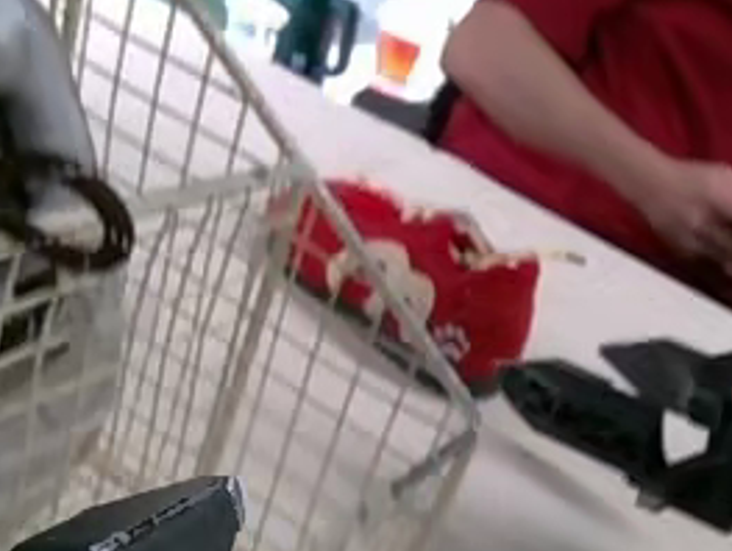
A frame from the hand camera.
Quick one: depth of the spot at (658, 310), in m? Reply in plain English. Estimated at 0.664 m.
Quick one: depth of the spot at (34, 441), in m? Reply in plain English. Estimated at 0.237 m.
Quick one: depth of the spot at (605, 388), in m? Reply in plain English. Estimated at 0.388 m.
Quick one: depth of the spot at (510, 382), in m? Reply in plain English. Estimated at 0.400 m.
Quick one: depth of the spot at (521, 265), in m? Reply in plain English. Estimated at 0.481 m.
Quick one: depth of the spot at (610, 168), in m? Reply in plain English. Estimated at 1.028 m.
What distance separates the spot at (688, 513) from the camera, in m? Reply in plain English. Roughly 0.375 m.
